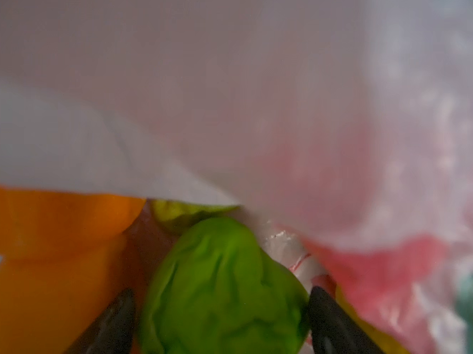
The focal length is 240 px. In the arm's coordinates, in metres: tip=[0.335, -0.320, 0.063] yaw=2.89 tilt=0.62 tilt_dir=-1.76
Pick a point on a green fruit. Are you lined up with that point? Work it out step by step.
Green fruit: pixel (219, 289)
Where the gripper would land, going straight down: (217, 299)
Gap right in the picture ≈ 0.001 m
Gap up in the picture ≈ 0.007 m
Picture right, in the arm's axes = (cos(yaw), sin(yaw)) = (cos(2.89), sin(2.89)) = (-0.969, 0.249)
Picture up, in the arm's axes = (-sin(yaw), cos(yaw)) = (-0.249, -0.969)
Move = gap right · picture right + gap up · picture up = 0.001 · (-0.969, 0.249) + 0.007 · (-0.249, -0.969) = (-0.003, -0.007) m
Target = tip + move = (0.335, -0.320) + (-0.003, -0.007) = (0.332, -0.327) m
Distance to move = √((-0.003)² + (-0.007)²) = 0.008 m
Lined up (within 0.02 m)? 0.008 < 0.02, so yes
